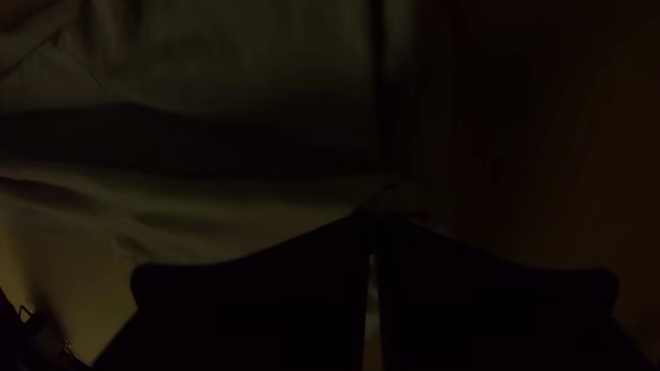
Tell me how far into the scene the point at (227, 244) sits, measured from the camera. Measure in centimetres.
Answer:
The point at (227, 244) sits about 18.0cm away.
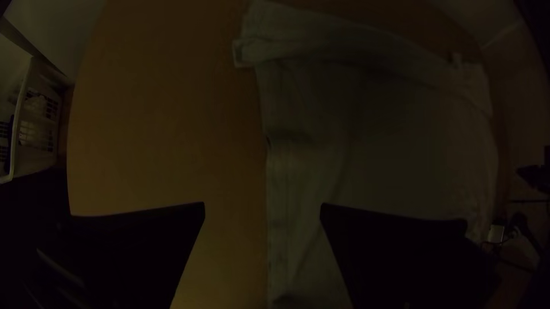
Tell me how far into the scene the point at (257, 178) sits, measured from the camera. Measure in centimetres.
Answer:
The point at (257, 178) sits about 20.8cm away.
